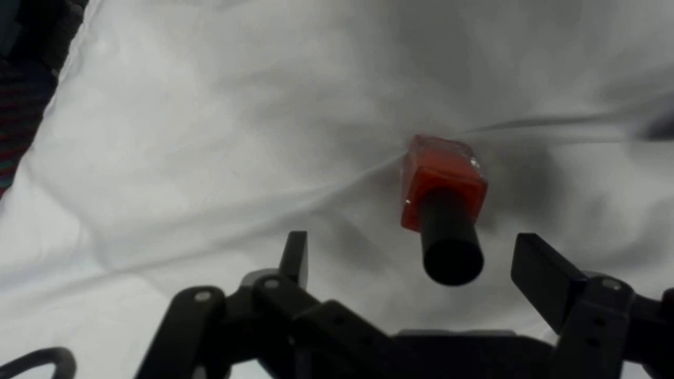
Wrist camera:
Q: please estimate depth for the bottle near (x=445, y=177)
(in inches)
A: Approximately 5.6 inches.
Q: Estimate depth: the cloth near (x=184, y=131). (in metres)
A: Approximately 0.198 metres.
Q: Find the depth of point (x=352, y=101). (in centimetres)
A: Approximately 18.0 centimetres.
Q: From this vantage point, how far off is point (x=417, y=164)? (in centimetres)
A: Approximately 14.9 centimetres.
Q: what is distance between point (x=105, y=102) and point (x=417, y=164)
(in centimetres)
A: Approximately 16.4 centimetres.
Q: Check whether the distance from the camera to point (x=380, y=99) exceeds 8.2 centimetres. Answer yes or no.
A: Yes.
